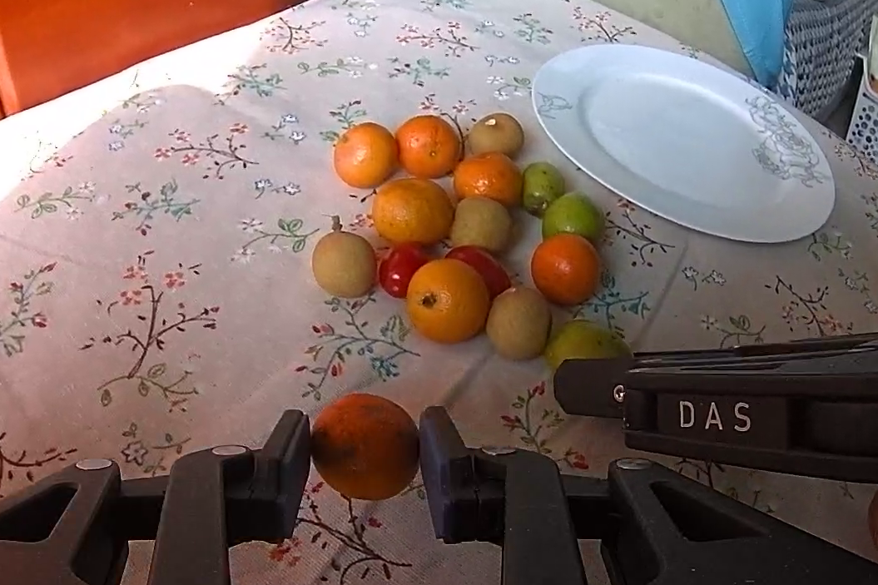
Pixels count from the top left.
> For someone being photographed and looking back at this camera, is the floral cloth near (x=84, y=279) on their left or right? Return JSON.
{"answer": "right"}
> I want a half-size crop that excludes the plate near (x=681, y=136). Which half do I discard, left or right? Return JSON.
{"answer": "right"}
